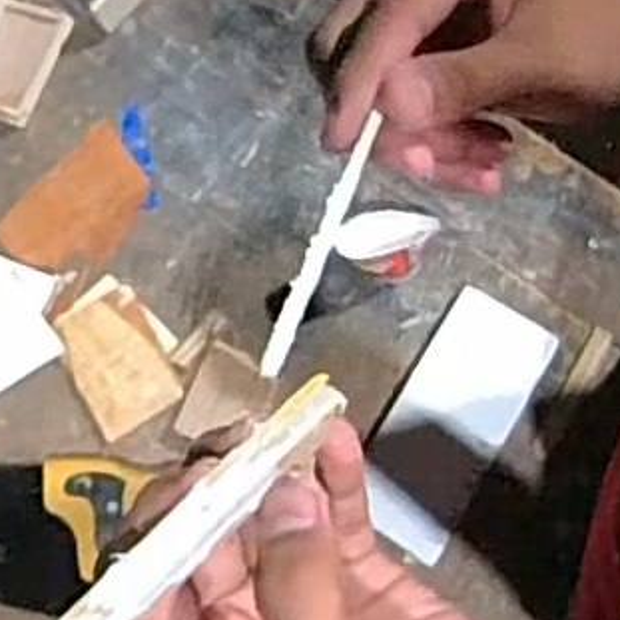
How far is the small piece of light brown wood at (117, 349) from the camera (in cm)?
78.0
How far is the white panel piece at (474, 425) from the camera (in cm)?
73.9
